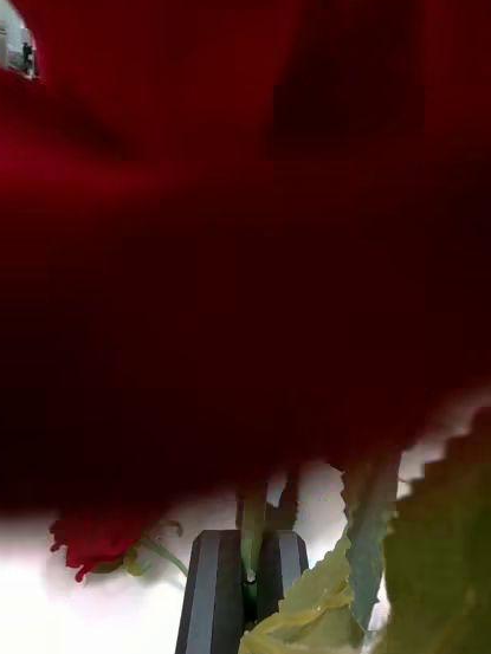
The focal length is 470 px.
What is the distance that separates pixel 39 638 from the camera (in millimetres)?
318

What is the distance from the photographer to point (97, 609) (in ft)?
1.118

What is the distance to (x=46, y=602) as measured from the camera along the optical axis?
33.8 centimetres

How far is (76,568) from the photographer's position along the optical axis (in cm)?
35.9

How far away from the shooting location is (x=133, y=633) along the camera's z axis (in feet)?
1.090

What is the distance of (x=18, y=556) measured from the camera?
1.184 ft

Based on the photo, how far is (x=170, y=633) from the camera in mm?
337

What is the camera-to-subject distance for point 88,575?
14.14 inches

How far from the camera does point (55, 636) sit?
32.1 centimetres

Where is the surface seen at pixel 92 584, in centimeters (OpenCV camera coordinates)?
(-11.5, 19.5, 35.4)
